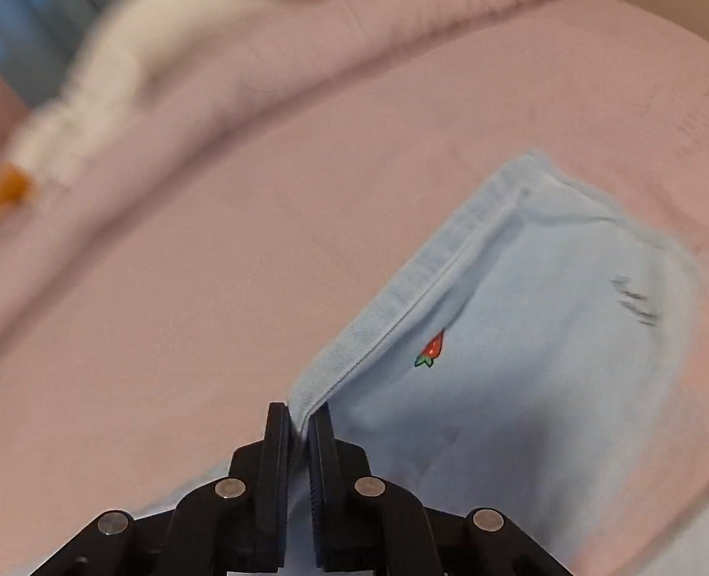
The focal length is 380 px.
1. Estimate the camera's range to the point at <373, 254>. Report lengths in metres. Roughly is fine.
0.23m
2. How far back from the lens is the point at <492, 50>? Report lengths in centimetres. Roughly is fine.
33cm
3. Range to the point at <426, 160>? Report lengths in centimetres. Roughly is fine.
26cm
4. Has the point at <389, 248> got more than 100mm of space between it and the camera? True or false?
true
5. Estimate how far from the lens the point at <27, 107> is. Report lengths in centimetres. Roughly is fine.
74cm
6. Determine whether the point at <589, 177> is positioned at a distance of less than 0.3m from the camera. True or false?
true
